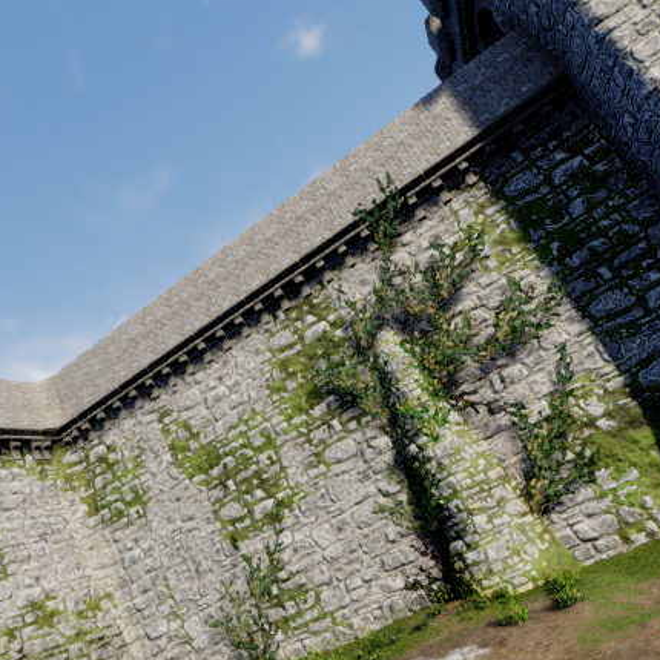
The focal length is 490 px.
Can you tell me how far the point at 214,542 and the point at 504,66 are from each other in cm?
2022

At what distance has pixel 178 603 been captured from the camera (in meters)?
18.3

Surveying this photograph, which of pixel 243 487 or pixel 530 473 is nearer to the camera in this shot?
pixel 530 473

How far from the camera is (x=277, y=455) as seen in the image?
1840 centimetres

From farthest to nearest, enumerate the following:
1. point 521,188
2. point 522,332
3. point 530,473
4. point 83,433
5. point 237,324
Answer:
point 83,433, point 237,324, point 521,188, point 522,332, point 530,473

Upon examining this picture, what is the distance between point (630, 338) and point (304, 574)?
13.3m

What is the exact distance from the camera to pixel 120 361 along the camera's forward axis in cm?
2143

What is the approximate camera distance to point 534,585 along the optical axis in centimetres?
1343

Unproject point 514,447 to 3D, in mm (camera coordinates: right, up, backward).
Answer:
(5902, -3847, -15702)

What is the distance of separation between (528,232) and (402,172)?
16.1 feet

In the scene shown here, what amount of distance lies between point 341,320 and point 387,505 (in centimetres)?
700

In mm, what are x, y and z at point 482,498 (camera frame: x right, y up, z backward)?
(4644, -5198, -14709)

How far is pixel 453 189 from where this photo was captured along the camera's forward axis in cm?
1849

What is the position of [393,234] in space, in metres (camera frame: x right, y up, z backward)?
(2.26, 3.35, -18.60)

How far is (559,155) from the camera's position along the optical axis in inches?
689

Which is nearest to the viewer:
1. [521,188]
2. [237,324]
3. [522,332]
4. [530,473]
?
[530,473]

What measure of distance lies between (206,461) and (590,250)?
15681 mm

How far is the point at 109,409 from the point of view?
2154 cm

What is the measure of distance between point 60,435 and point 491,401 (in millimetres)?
18971

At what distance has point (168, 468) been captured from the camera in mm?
19933

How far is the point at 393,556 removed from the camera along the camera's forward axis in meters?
16.1

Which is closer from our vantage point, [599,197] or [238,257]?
[599,197]

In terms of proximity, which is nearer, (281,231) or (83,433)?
(281,231)
